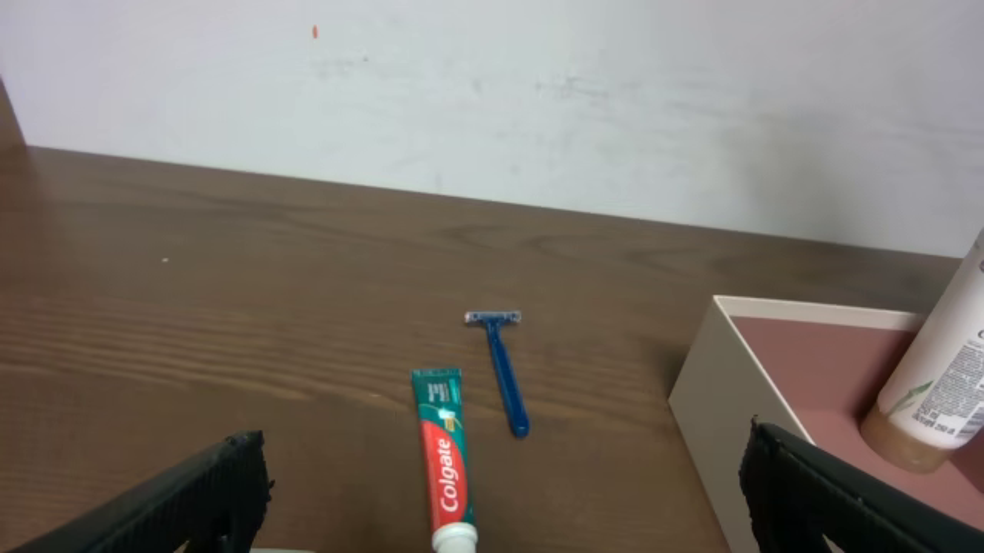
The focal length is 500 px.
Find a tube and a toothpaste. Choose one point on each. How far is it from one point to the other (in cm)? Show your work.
Tube: pixel (924, 420), depth ≈ 30.3 cm
Toothpaste: pixel (438, 381), depth ≈ 32.7 cm
Gap in the image plane ≈ 30.1 cm
Depth gap = 32.7 − 30.3 = 2.4 cm
Distance = √(gap in the image plane² + depth gap²) = √(30.1² + 2.4²) = 30.2 cm
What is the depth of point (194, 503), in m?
0.073
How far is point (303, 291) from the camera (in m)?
0.416
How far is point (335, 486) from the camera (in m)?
0.268
